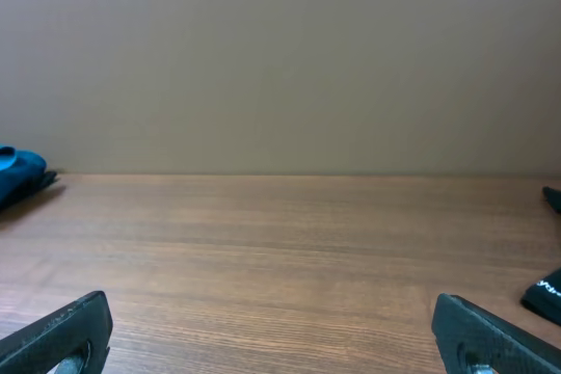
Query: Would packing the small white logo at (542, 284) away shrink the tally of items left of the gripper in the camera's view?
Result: No
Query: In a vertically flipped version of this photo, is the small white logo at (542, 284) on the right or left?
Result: Right
